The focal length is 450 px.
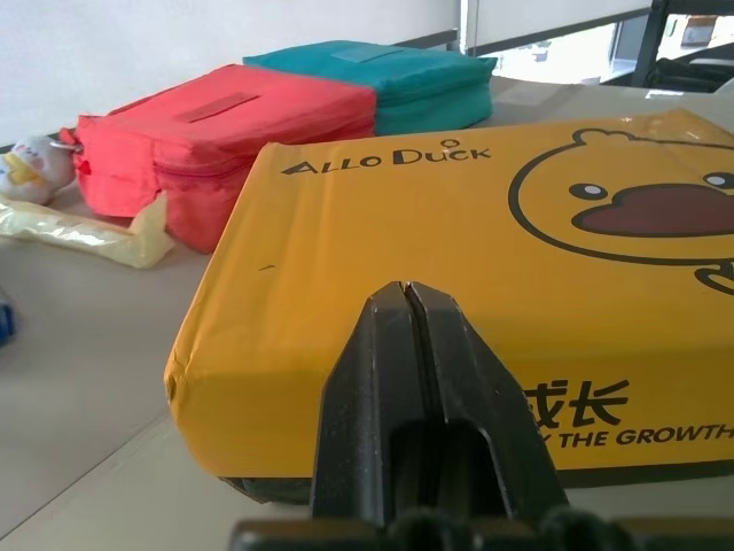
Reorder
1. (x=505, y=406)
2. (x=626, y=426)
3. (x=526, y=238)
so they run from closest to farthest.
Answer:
(x=505, y=406) → (x=626, y=426) → (x=526, y=238)

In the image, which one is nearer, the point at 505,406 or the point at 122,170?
the point at 505,406

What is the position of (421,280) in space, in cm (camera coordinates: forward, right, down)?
(12.2, 1.4, 0.1)

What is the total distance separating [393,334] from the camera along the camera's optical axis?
2.89 inches

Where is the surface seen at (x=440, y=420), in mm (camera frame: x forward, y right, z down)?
(61, 10, 19)

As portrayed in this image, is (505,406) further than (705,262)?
No

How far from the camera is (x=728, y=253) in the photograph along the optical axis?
12.3cm

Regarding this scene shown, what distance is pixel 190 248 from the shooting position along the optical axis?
30.4cm

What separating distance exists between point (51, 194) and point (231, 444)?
0.330 meters

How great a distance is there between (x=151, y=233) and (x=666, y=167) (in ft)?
0.909

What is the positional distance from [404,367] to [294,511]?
0.079 meters

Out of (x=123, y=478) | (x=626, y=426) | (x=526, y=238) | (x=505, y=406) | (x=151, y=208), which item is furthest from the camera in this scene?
(x=151, y=208)

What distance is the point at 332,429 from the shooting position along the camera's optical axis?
6.2 cm

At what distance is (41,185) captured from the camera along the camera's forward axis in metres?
0.332

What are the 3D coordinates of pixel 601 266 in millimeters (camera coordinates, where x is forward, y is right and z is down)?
(121, 63, -3)

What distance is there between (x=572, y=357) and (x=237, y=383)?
0.078m

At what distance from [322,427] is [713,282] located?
0.110m

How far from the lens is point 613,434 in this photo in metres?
0.113

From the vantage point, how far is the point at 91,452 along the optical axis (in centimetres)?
16.7

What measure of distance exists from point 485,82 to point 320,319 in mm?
413

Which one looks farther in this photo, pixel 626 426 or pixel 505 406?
pixel 626 426

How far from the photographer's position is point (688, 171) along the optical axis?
160 millimetres

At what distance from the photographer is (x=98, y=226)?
0.971 ft
